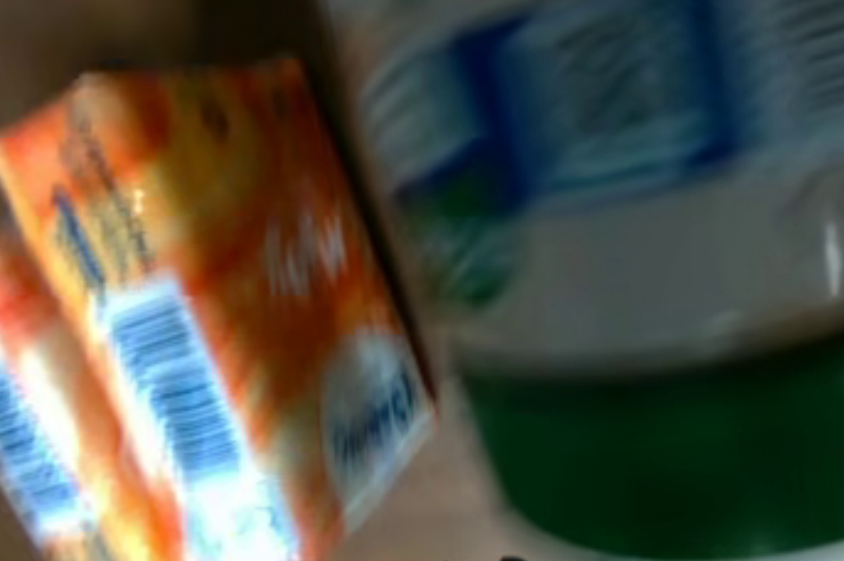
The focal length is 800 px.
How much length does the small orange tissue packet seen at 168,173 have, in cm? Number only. 7.1
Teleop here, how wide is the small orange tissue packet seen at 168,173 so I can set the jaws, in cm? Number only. 5.0
